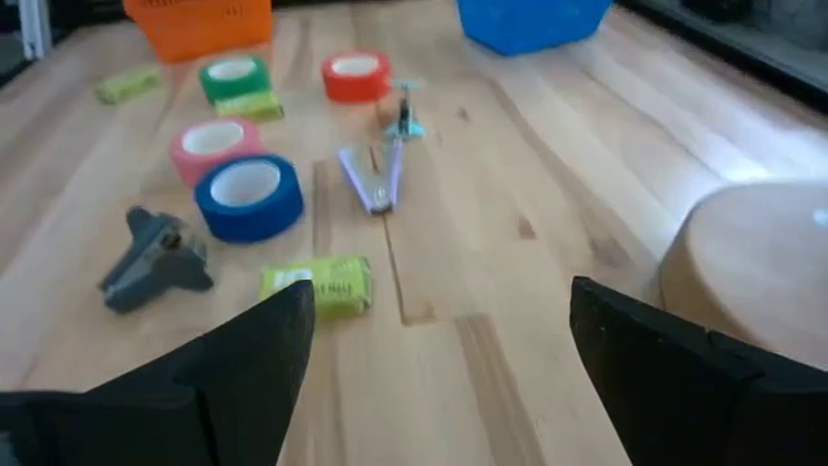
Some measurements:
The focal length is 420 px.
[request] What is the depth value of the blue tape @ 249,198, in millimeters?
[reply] ~253 millimeters
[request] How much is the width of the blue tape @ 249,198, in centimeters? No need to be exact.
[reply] ~6 centimeters
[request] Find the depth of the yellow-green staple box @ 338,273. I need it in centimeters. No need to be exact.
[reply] ~21 centimeters
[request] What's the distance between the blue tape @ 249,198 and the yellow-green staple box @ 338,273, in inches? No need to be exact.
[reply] ~3 inches
